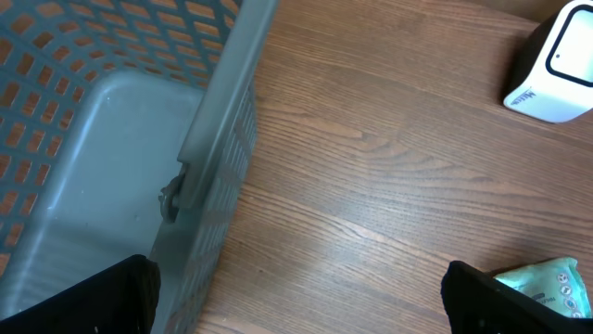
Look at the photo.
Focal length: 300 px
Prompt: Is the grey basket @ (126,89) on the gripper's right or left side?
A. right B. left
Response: B

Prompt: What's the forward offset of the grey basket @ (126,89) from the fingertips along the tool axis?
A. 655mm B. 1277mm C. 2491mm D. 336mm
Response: D

